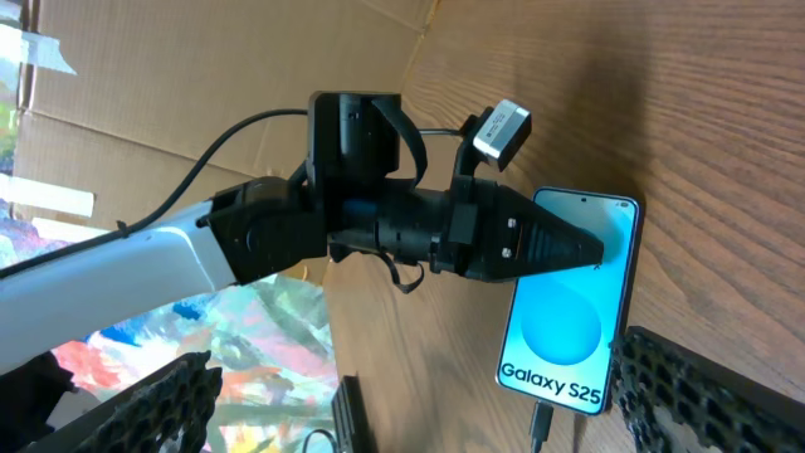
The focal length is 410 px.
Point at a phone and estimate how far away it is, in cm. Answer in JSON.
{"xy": [569, 302], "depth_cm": 28.9}
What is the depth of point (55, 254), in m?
0.271
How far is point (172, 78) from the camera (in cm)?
72.7
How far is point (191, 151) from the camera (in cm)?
78.6
